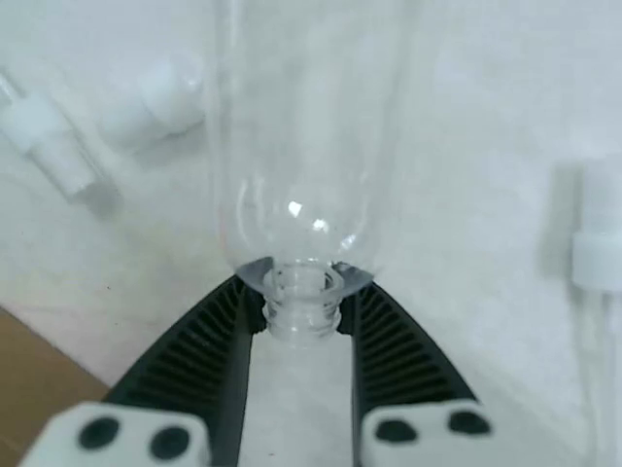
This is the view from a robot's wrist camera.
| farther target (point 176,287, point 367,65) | Point 176,287. |
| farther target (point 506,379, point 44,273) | Point 44,273. |
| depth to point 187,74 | 173 millimeters. |
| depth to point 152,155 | 185 millimeters. |
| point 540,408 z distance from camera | 175 millimeters. |
